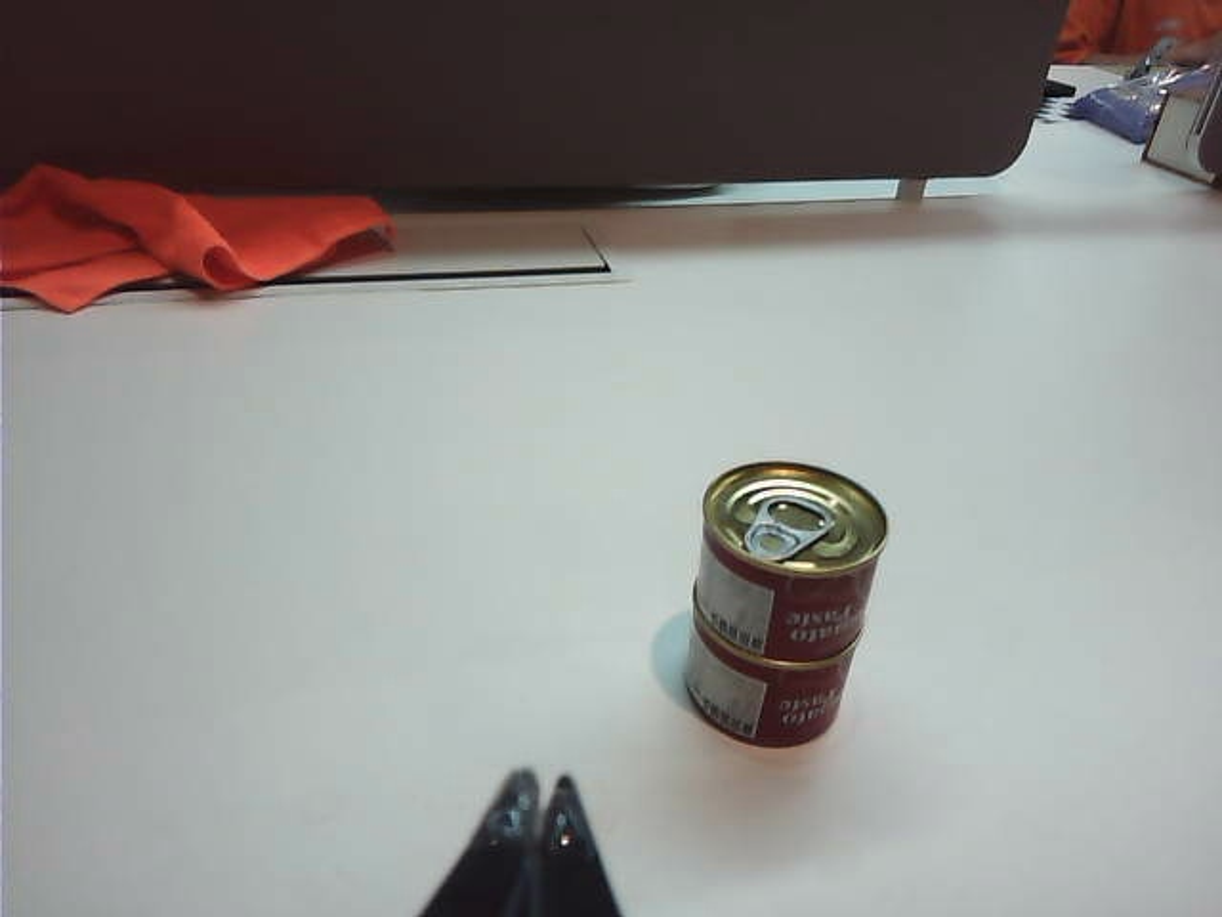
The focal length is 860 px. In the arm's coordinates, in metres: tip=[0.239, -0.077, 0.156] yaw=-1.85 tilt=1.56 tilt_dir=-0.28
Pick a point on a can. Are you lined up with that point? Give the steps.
Can: at (795, 533)
Spot straight below the gripper: below the picture
Error right in the picture ~ 0.057 m
Error up in the picture ~ 0.142 m
Picture right, in the arm's axes = (cos(yaw), sin(yaw)) = (cos(-1.85), sin(-1.85)) = (-0.276, -0.961)
Picture up, in the arm's axes = (-sin(yaw), cos(yaw)) = (0.961, -0.276)
Move = error right * picture right + error up * picture up = 0.057 * (-0.276, -0.961) + 0.142 * (0.961, -0.276) = (0.121, -0.094) m
Target = tip + move = (0.239, -0.077) + (0.121, -0.094) = (0.360, -0.171) m
Length of the move = sqrt(0.121**2 + (-0.094)**2) = 0.153 m
Lined up (within 0.02 m)? 0.153 >= 0.02, so no
